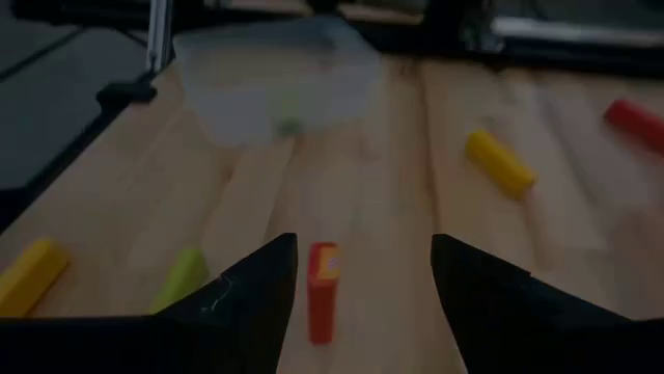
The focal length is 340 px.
- how much to nudge the hand left or right for the yellow block @ (496,160)
a) right 13.7 centimetres
b) left 13.7 centimetres
- a
- the move, not forward, that aims the claw at the red bar block @ (324,255)?
a) left 1.6 centimetres / up 3.2 centimetres
b) left 1.6 centimetres / down 3.2 centimetres
- b
- How far ahead along the tool axis is the red bar block @ (324,255) from the TCP?
a) 1.1 centimetres
b) 1.8 centimetres
c) 2.9 centimetres
d) 4.6 centimetres
- d
- Robot, how far forward along the approach axis is the yellow block @ (496,160) from your fingertips?
a) 29.0 centimetres
b) 14.0 centimetres
c) 20.1 centimetres
- c
